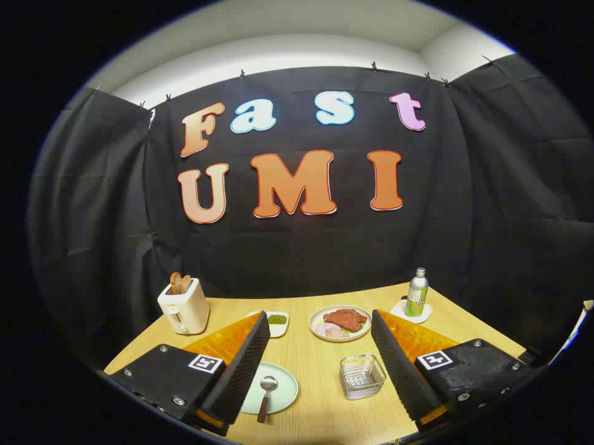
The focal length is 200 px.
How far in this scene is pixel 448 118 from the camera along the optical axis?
29.11 inches

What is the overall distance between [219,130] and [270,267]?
32.94 inches

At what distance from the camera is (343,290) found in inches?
34.46

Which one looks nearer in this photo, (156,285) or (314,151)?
(314,151)

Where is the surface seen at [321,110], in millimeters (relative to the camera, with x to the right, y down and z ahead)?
(101, -635, 850)

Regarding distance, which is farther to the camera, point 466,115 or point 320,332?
point 466,115

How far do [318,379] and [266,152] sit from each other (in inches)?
38.27

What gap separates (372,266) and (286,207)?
490 mm

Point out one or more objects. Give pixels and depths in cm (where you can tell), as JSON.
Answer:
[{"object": "pale green plate", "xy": [283, 386]}, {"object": "wire cutlery holder", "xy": [361, 375]}, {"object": "bottle", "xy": [416, 293], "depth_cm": 48.0}, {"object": "white toaster", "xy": [184, 305], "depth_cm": 50.8}]

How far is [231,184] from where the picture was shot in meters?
0.904

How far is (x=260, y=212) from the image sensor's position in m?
0.891

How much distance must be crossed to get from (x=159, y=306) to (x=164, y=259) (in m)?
0.348

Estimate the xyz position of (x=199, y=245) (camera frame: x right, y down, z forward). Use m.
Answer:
(-0.497, 0.128, 0.939)

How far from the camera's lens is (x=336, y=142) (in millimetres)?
848

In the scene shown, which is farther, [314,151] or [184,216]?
[184,216]

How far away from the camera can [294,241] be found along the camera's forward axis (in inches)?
34.90

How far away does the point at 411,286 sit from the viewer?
0.500 m

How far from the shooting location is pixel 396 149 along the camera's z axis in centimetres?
82.2
